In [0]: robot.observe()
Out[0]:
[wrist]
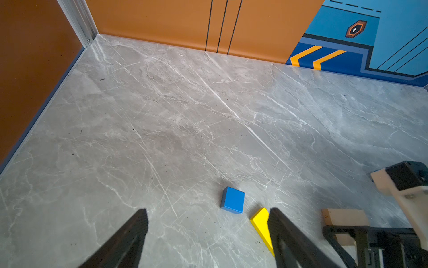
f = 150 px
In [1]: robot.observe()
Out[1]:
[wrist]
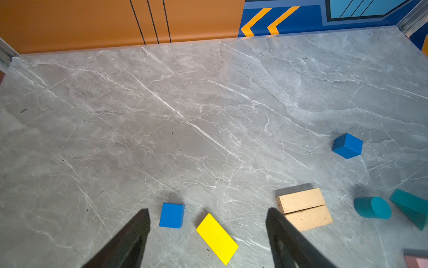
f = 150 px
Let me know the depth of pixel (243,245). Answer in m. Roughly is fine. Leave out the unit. 0.23
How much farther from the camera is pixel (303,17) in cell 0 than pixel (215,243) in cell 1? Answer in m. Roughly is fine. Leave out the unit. 0.18
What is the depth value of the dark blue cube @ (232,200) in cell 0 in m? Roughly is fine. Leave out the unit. 0.24
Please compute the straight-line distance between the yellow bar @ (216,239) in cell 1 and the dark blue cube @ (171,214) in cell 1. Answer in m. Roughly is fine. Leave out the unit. 0.07
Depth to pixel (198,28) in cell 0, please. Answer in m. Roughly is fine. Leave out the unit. 0.43
